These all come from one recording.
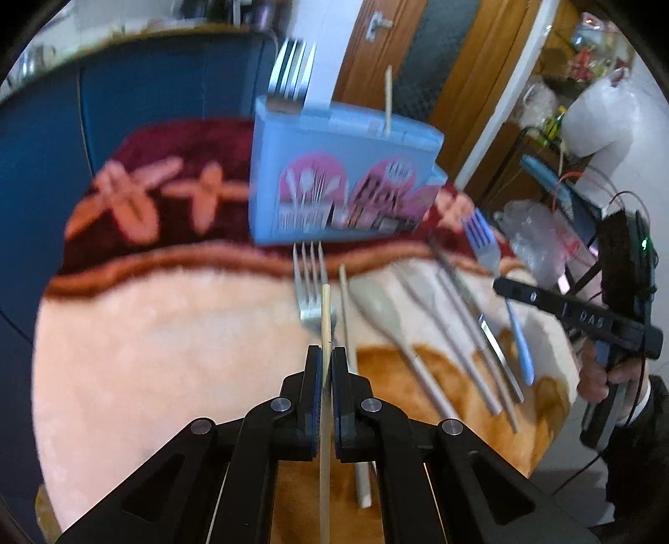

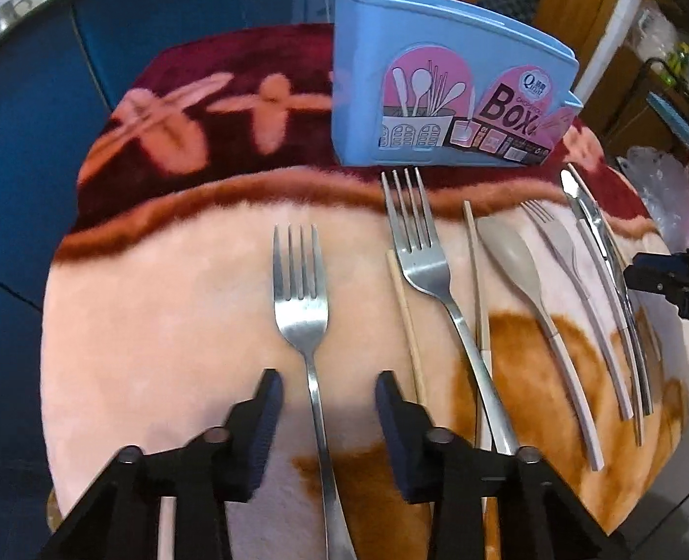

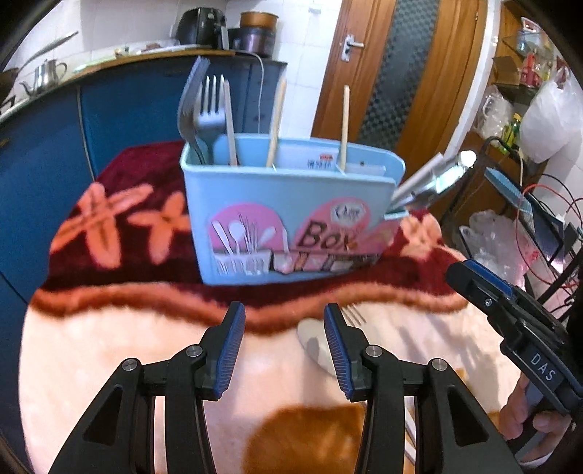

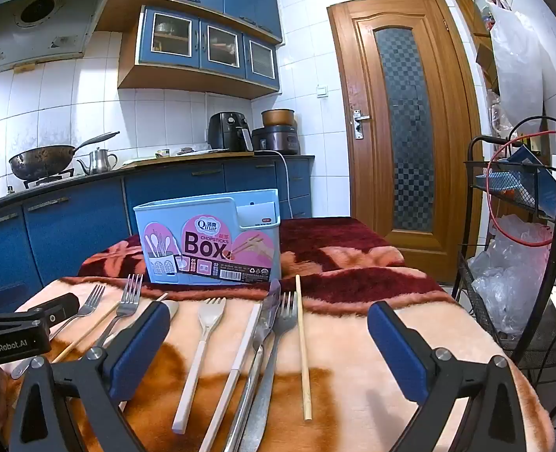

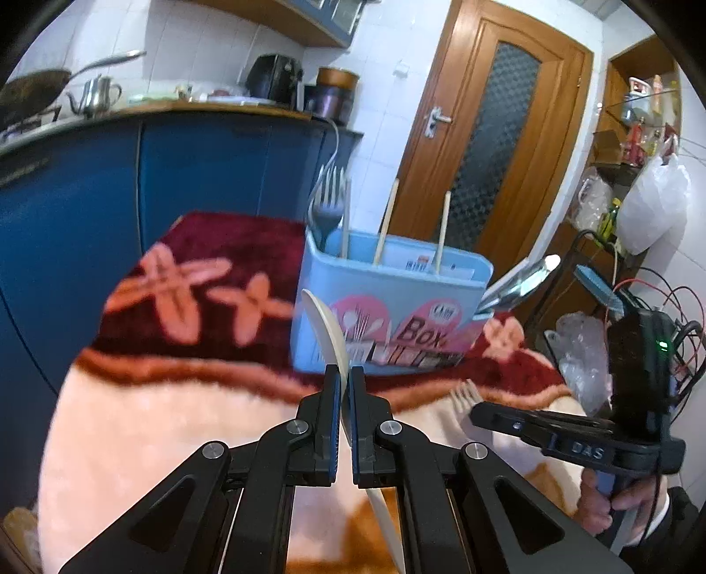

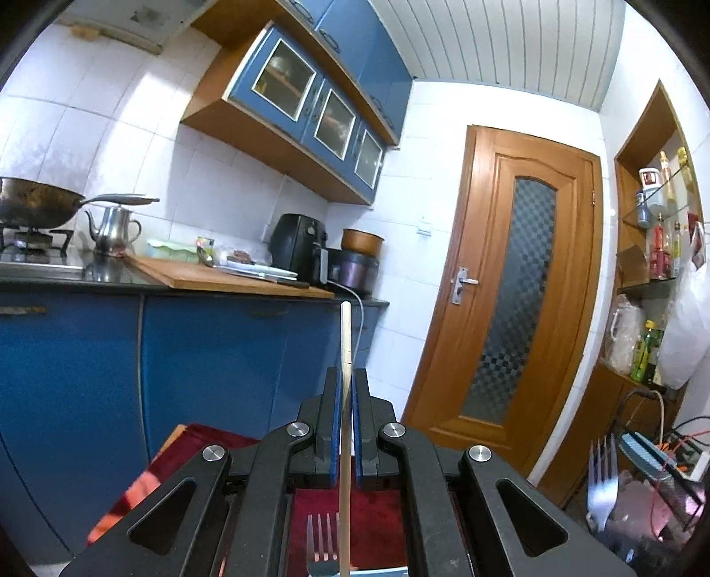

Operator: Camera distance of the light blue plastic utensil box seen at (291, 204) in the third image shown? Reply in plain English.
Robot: Close to 13.9 centimeters.
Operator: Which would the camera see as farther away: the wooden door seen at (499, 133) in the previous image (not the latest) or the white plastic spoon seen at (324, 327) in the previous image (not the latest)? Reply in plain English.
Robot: The wooden door, it's more distant.
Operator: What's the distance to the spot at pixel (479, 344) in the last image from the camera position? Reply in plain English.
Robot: 122.8 centimeters or so.
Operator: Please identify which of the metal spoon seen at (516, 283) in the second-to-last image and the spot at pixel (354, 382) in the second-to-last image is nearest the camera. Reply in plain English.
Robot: The closer one is the spot at pixel (354, 382) in the second-to-last image.
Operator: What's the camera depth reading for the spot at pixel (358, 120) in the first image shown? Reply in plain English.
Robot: Roughly 20.5 centimeters.
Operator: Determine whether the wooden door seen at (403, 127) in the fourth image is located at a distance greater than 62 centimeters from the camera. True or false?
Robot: true
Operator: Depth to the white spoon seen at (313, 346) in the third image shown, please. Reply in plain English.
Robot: Estimated at 15.7 centimeters.
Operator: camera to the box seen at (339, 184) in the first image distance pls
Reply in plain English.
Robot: Maybe 18.8 centimeters.
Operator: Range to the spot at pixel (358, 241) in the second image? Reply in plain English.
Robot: Close to 15.2 centimeters.
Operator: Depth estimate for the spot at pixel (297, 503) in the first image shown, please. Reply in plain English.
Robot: 10.6 centimeters from the camera.
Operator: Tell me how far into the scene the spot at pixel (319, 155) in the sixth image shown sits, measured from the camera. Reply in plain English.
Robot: Approximately 102.1 centimeters.
